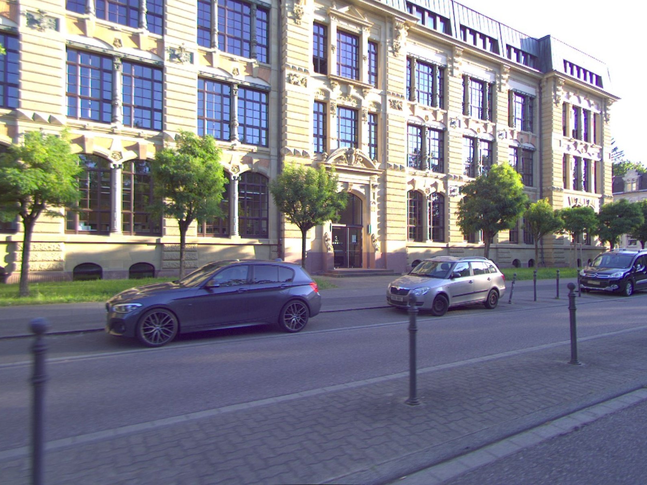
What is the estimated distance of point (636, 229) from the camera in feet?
107

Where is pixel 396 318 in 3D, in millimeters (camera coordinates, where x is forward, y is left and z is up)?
(9698, -1780, -1775)

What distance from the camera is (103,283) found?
1347 centimetres

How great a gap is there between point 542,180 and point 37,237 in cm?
3682

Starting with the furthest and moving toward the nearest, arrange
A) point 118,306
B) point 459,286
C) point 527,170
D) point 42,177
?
point 527,170, point 42,177, point 459,286, point 118,306

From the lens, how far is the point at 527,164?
1416 inches

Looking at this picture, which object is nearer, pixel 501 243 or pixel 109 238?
pixel 109 238

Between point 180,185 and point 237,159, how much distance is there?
302 inches

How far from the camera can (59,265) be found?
1682cm

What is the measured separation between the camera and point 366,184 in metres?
25.2

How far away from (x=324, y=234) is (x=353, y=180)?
3.97m

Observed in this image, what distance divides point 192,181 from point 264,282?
7378 mm

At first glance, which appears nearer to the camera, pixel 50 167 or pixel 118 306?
pixel 118 306

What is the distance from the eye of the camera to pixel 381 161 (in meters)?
25.8

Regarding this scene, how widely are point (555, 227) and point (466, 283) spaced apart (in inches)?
853

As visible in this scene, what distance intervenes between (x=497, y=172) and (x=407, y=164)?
309 inches

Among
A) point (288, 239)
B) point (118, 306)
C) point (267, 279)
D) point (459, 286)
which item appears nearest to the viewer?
point (118, 306)

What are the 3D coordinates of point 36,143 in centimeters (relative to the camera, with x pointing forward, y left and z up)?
(1138, 823, 273)

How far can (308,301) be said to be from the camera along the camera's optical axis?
28.2ft

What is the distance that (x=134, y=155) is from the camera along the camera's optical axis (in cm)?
1897

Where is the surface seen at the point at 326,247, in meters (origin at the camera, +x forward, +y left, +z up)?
(23.03, -0.18, -0.25)

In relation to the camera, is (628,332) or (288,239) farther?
(288,239)

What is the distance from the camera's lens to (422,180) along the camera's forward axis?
28433 mm
